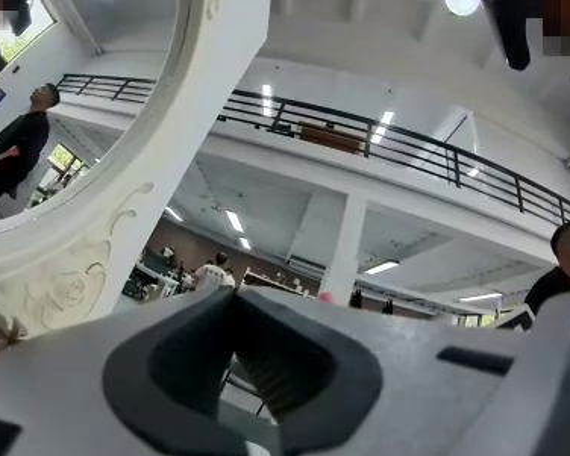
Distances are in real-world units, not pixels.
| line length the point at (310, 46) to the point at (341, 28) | 0.78 meters |
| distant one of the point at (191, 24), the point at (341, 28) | the point at (341, 28) |
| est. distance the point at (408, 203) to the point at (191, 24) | 2.80 meters |
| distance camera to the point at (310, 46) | 3.43 meters |
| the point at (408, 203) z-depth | 2.59 meters |
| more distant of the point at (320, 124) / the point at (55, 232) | the point at (320, 124) |
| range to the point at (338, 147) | 3.02 meters |
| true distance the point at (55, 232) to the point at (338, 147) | 3.21 meters |
